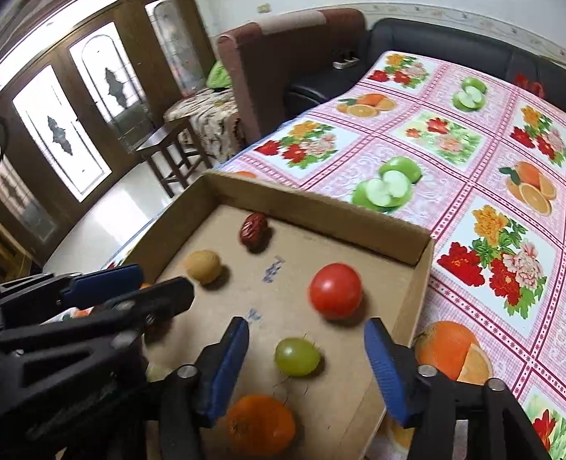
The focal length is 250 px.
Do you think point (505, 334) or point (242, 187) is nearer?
point (505, 334)

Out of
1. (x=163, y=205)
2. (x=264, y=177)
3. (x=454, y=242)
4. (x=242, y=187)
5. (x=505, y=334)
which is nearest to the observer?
(x=505, y=334)

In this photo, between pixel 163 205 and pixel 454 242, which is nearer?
pixel 454 242

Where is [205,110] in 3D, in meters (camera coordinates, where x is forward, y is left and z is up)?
(1.710, 0.601, 0.919)

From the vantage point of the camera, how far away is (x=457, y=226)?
17.3 centimetres

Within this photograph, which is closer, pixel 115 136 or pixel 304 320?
pixel 304 320

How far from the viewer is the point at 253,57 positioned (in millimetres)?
989

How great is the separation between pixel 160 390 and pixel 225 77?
249.7 centimetres

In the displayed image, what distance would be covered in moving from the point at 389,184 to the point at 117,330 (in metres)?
0.231

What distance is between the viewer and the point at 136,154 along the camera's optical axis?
2.555 meters

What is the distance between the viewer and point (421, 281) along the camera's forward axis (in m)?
0.126

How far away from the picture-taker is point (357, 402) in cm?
11.5

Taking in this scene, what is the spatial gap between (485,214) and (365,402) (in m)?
0.186

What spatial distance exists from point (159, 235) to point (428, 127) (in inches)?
12.87

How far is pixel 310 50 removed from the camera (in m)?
1.127

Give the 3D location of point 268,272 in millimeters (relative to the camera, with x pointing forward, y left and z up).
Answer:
(185, 11, -31)

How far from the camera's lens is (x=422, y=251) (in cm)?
14.6

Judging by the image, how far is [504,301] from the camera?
0.124m

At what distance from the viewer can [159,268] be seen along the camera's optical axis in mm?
208

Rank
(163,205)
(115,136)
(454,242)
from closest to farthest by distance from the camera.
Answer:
(454,242), (163,205), (115,136)

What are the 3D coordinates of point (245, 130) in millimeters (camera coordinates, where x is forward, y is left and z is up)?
(1394, 224, 587)

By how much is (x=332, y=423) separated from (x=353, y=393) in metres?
0.022

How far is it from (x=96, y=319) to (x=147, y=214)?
78.31 inches
